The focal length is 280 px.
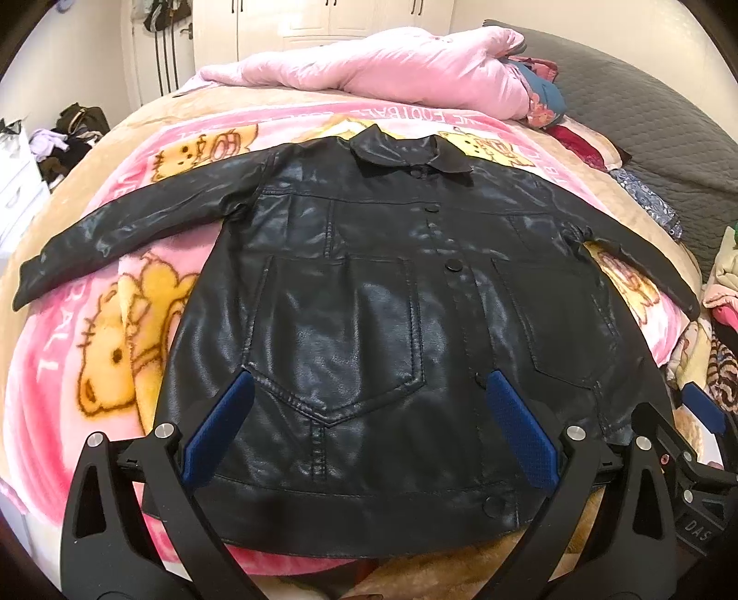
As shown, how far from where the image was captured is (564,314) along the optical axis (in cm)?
23.5

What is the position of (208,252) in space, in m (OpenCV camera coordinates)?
(-0.170, -0.044, 0.266)

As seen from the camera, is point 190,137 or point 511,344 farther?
point 190,137

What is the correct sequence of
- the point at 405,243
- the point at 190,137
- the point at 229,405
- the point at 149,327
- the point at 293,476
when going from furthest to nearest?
the point at 190,137 > the point at 405,243 > the point at 149,327 > the point at 293,476 > the point at 229,405

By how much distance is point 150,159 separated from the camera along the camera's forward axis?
0.380m

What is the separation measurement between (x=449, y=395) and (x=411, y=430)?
3.7 centimetres

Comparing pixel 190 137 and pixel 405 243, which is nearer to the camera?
pixel 405 243

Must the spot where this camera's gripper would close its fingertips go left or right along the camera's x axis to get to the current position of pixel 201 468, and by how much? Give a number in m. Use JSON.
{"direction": "left", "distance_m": 0.049}

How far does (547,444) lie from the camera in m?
0.062

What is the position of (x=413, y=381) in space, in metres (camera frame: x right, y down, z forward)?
(0.031, 0.060, 0.189)

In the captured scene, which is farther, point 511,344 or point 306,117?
point 306,117

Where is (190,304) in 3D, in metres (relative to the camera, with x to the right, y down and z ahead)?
(-0.140, 0.008, 0.193)

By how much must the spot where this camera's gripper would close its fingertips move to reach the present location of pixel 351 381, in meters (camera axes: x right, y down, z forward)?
(-0.011, 0.024, 0.054)

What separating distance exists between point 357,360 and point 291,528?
0.403 feet

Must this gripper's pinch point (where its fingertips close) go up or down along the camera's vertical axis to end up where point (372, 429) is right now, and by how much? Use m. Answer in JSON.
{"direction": "down", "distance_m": 0.051}

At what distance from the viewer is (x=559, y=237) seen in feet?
1.069

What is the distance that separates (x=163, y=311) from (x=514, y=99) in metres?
1.205

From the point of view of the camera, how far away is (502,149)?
0.551 meters

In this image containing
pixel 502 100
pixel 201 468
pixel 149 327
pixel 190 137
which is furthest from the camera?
pixel 502 100

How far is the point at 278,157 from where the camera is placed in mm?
343

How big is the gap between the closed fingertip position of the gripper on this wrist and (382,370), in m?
0.065

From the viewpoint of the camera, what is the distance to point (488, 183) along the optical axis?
1.322ft

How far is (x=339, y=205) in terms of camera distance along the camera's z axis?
0.325 metres

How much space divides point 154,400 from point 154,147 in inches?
22.67

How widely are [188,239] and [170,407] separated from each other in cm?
20.2

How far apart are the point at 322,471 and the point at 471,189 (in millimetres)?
403

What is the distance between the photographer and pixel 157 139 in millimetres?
478
